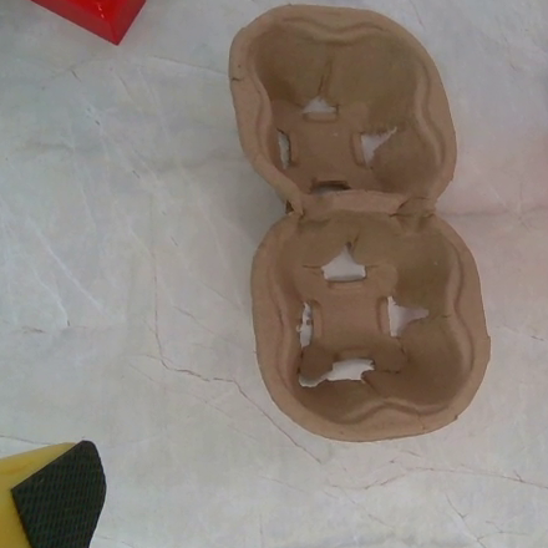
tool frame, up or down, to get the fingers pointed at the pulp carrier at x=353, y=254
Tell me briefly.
Shift down.
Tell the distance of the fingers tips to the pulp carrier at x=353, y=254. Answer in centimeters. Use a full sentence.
Distance from the claw tips to the pulp carrier at x=353, y=254 is estimated at 17.1 cm.
